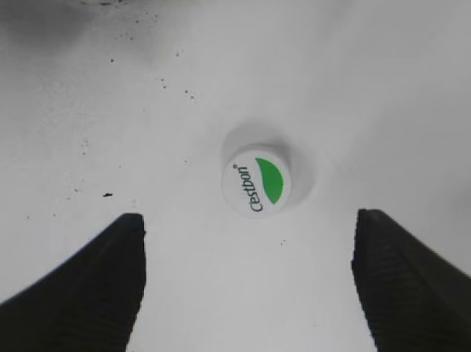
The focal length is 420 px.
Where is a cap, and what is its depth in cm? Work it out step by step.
Location: (257, 179)
Endpoints: (257, 145), (257, 217)
Size in pixels = 217 - 145 = 72 px
Actual size: about 3.1 cm
Depth = focal length * actual size / size in pixels = 420 * 3.1 / 72 = 18.1 cm
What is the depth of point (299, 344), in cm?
19.9
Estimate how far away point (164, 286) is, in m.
0.199
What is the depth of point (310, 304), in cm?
19.5
